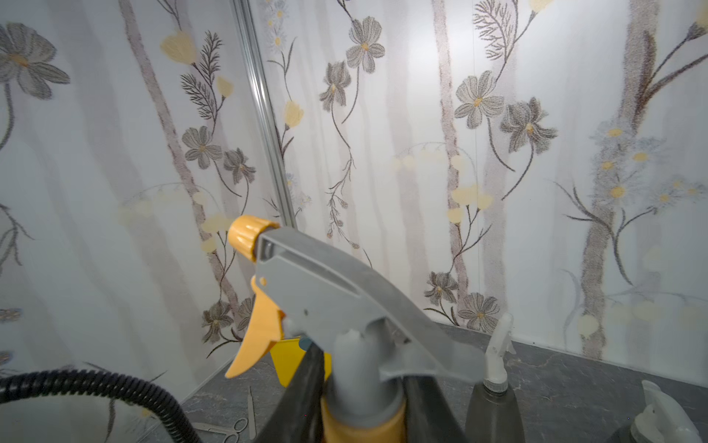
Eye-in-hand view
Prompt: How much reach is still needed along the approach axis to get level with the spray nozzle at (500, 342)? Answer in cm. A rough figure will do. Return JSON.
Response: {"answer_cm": 16}

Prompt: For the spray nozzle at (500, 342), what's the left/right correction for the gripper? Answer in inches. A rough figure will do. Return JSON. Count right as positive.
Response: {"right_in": 7}

